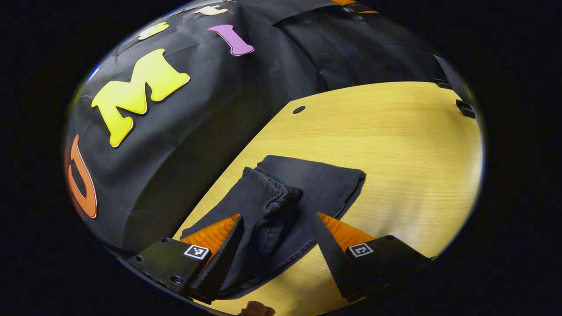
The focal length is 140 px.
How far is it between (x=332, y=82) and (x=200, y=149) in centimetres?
69.3

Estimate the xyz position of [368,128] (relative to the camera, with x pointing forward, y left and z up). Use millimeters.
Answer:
(214, -162, 65)

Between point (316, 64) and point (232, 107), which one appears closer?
point (232, 107)

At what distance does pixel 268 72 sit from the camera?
458 mm

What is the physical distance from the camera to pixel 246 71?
42.3cm

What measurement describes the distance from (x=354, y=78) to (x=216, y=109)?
763 millimetres

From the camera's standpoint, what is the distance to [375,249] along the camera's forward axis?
0.053 metres

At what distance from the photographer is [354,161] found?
191 millimetres

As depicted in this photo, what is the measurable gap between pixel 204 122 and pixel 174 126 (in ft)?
0.330

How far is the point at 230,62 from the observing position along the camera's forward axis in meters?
0.383

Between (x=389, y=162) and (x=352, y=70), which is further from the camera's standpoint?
(x=352, y=70)

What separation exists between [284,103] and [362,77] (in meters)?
0.557

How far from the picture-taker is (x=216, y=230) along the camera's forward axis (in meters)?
0.100

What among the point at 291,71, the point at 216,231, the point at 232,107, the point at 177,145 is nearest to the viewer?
the point at 216,231

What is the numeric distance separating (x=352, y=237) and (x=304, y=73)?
684mm

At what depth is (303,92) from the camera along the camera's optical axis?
550 millimetres

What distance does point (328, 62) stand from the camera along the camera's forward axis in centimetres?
53.2

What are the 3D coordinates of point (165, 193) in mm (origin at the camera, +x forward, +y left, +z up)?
(310, 349, -116)

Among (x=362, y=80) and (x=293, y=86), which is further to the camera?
(x=362, y=80)

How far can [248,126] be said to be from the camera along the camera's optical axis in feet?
1.560

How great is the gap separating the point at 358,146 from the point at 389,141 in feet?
0.182

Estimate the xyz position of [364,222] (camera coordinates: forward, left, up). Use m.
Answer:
(0.124, -0.096, -0.080)

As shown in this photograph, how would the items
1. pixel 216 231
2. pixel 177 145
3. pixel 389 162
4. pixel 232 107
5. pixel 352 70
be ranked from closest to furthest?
pixel 216 231
pixel 389 162
pixel 177 145
pixel 232 107
pixel 352 70
